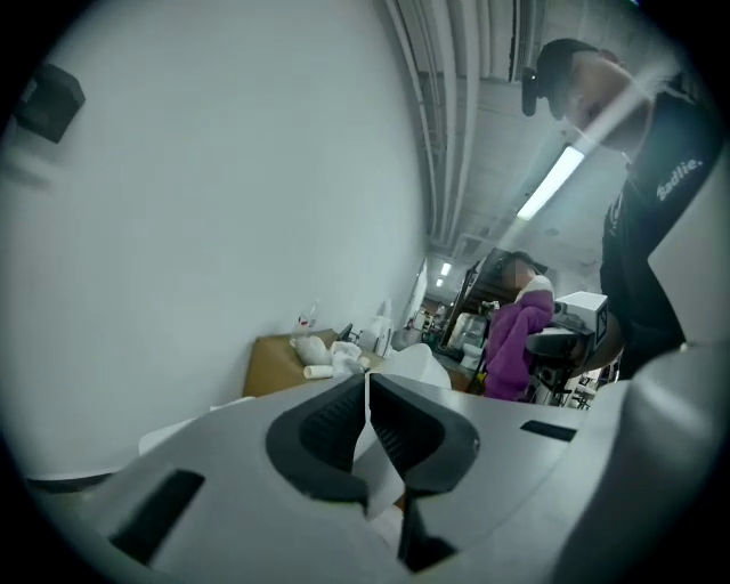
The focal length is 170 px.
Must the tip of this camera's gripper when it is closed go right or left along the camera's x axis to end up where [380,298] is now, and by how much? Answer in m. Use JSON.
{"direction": "right", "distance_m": 0.156}

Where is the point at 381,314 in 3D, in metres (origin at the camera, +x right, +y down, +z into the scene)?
(0.198, 0.270, 2.132)

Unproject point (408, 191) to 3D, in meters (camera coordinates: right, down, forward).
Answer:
(0.430, -1.014, 1.544)

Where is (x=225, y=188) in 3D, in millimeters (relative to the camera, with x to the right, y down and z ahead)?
(-362, -269, 331)

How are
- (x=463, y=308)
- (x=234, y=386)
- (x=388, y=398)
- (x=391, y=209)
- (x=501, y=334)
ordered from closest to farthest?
(x=388, y=398)
(x=501, y=334)
(x=234, y=386)
(x=391, y=209)
(x=463, y=308)

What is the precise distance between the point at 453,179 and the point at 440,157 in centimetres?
31.4

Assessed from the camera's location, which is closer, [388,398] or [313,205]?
[388,398]

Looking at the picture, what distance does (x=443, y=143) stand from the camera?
1.283 metres

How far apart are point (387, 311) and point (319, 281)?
50.08 inches

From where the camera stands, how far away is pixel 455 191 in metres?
1.833

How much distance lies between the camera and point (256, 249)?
0.487 metres

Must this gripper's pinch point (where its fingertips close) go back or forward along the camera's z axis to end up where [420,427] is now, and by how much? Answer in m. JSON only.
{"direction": "back", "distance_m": 0.047}

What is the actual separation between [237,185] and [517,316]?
0.643m

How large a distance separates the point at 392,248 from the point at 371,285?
19.33 inches

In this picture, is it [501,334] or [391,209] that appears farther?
[391,209]

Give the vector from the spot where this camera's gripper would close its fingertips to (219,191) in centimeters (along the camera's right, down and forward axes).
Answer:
(-37.7, -31.1, 21.0)

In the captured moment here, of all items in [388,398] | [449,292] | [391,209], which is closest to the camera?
[388,398]

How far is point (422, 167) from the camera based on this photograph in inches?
65.42

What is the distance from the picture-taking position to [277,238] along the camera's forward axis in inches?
21.52

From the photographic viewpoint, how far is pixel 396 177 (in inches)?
47.09

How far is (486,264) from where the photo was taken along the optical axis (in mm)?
3262

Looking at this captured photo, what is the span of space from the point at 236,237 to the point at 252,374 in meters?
0.509

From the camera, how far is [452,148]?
1.230 m

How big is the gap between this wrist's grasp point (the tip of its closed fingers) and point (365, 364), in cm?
62.2

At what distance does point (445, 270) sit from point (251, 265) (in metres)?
5.029

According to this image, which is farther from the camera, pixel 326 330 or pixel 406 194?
pixel 406 194

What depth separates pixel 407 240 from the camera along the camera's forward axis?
6.899 feet
